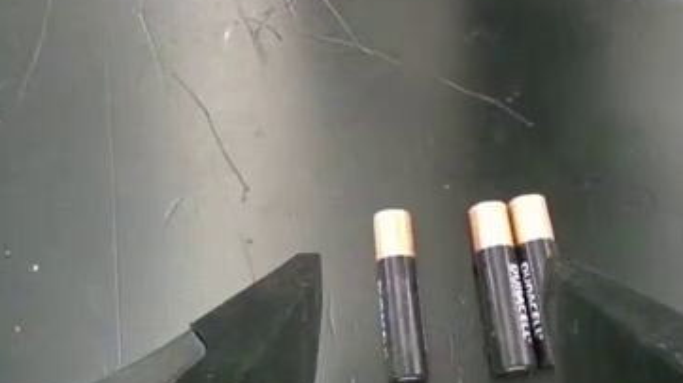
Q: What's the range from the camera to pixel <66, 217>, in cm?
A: Roughly 18.7cm.
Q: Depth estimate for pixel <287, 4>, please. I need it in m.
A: Roughly 0.219m.
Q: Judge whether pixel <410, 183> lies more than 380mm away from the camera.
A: Nope.
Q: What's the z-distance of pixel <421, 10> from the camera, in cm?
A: Roughly 21.4cm.
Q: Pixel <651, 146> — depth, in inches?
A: Roughly 7.3in.
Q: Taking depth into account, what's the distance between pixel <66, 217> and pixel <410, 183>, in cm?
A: Roughly 10.3cm.
